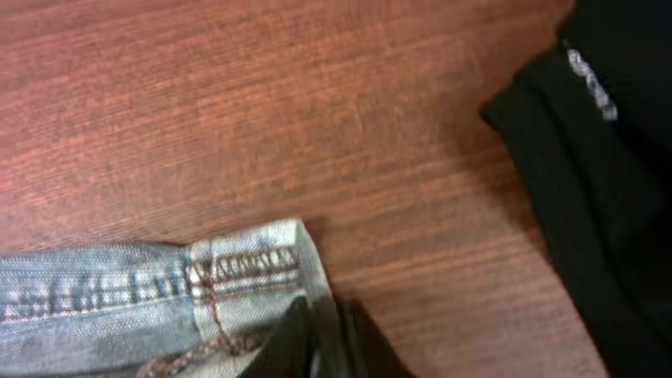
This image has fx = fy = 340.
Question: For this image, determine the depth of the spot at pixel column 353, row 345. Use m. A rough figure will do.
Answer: Roughly 0.07m.

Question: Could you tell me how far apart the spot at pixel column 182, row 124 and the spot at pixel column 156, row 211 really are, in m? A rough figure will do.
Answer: I get 0.03m.

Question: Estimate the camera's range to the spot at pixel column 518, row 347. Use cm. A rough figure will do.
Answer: That's 10cm.

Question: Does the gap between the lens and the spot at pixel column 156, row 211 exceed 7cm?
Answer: Yep

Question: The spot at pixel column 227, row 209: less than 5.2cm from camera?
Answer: Nope

